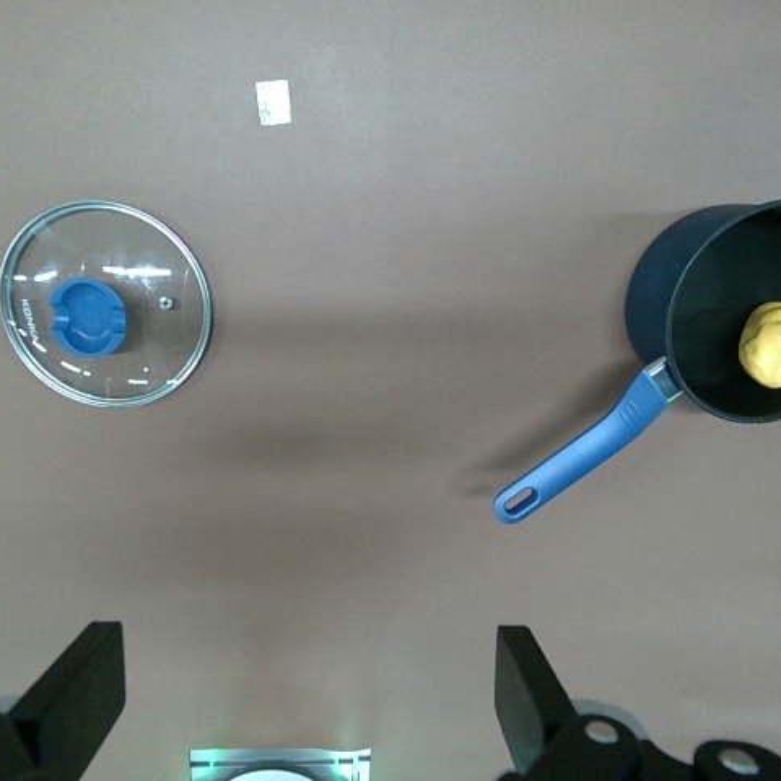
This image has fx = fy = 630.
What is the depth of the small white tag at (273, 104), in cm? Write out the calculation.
True size ~ 3.0 cm
Edges: (271, 82), (276, 124)
Size in the image = sqrt((276 - 271)**2 + (124 - 82)**2) = 42 px
Distance from the camera = focal length * true size / size in the image = 630 * 3.0 / 42 = 45.0 cm
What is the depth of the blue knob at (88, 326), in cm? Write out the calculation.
True size ~ 5.9 cm
Edges: (88, 279), (88, 357)
Size in the image = 357 - 279 = 78 px
Distance from the camera = focal length * true size / size in the image = 630 * 5.9 / 78 = 47.7 cm
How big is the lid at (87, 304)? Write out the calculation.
True size ~ 17.2 cm
Edges: (0, 304), (210, 304)
Size in the image = 210 - 0 = 210 px
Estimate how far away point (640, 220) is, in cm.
52.0
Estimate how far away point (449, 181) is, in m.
0.50
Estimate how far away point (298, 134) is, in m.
0.49
